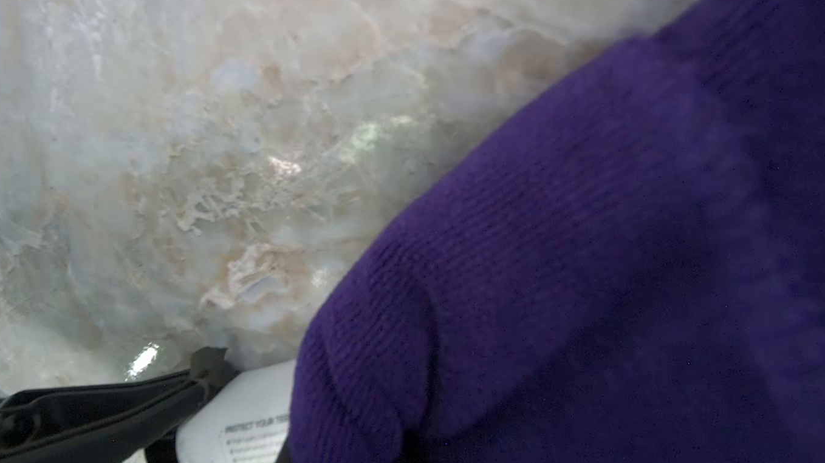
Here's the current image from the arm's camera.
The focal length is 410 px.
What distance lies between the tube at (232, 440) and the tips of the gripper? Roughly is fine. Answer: 5 centimetres, roughly.
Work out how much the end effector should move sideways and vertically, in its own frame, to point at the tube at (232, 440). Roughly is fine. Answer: It's 4 centimetres left and 3 centimetres down in the gripper's frame.
